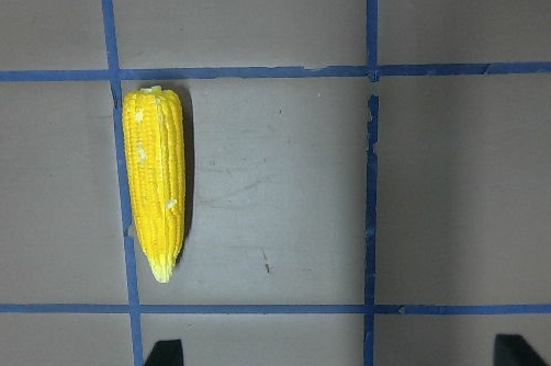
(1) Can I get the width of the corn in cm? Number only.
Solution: 4.8
